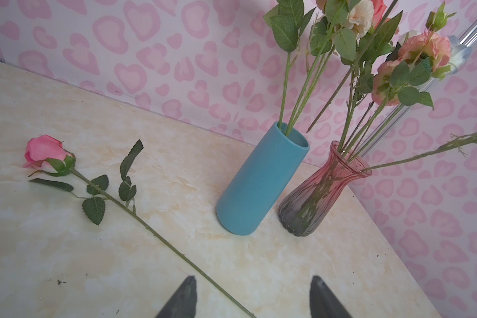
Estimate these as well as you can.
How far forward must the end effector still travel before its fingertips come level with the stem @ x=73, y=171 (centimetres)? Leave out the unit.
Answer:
23.0
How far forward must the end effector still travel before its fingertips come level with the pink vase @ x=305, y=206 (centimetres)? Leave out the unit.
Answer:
31.9
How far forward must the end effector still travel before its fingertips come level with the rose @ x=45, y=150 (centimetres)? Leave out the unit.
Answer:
22.3
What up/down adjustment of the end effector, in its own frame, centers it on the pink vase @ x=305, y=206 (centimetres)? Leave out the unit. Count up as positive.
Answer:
-19.0
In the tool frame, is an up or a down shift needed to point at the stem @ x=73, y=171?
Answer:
down
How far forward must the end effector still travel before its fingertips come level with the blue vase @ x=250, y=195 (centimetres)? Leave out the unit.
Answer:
24.2
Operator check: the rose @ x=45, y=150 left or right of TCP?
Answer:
left
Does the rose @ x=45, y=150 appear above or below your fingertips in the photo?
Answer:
above
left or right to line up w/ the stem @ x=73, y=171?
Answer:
left
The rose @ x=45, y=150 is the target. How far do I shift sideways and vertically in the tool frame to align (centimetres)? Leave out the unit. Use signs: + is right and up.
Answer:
[-29.9, -2.1]
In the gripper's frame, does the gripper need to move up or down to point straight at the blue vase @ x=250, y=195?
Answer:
down
